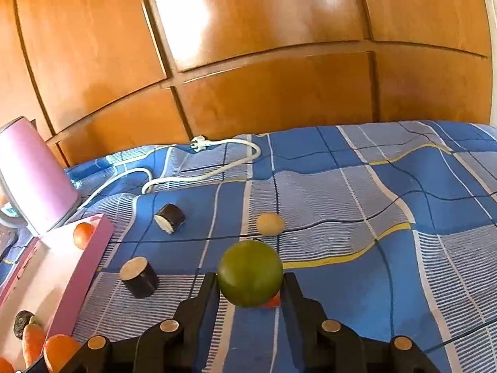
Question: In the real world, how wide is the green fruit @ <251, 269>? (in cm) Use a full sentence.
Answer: The real-world width of the green fruit @ <251, 269> is close to 3.1 centimetres.

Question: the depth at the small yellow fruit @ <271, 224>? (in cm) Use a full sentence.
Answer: From the lens, the small yellow fruit @ <271, 224> is about 24.2 centimetres away.

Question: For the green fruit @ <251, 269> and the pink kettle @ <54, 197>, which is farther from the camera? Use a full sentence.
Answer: Between the green fruit @ <251, 269> and the pink kettle @ <54, 197>, the more distant from the lens is the pink kettle.

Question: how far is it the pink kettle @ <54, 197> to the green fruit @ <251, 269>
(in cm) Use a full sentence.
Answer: The real-world distance between the pink kettle @ <54, 197> and the green fruit @ <251, 269> is approximately 45.9 centimetres.

